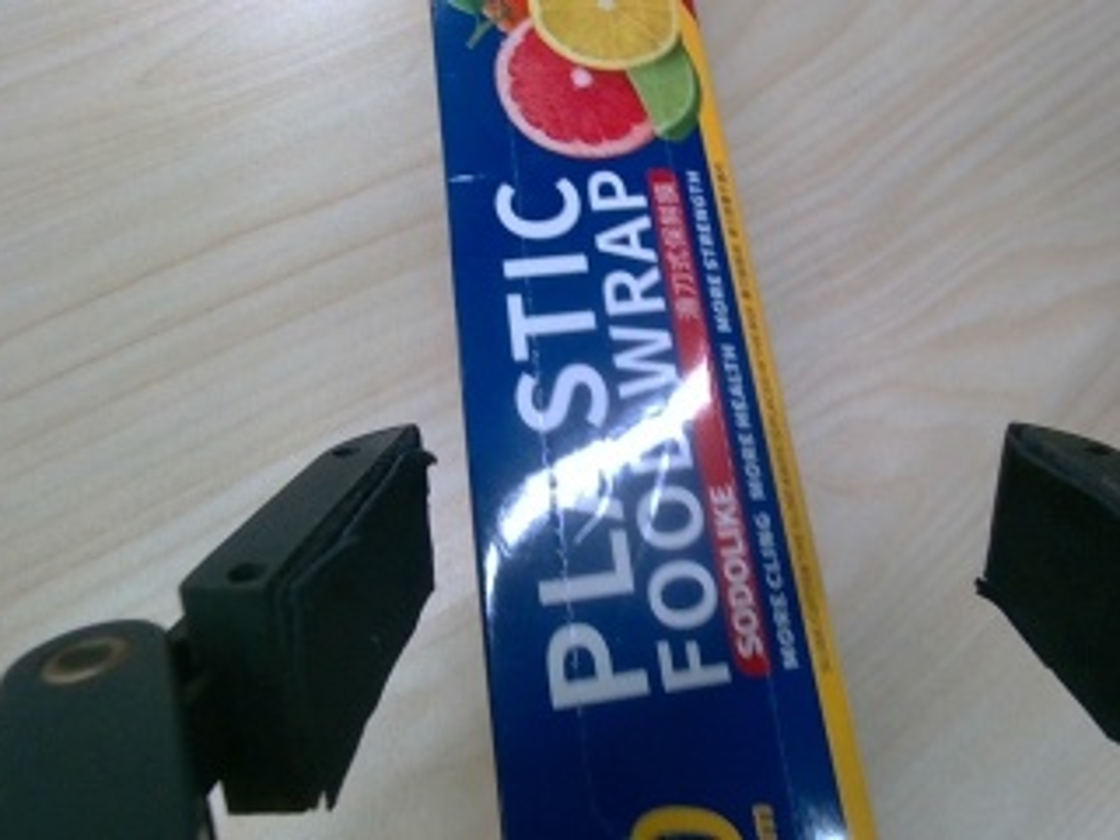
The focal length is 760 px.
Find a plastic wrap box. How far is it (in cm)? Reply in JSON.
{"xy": [631, 526], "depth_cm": 11.5}
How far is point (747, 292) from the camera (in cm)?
13.3
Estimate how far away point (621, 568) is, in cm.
11.3
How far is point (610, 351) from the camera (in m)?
0.123
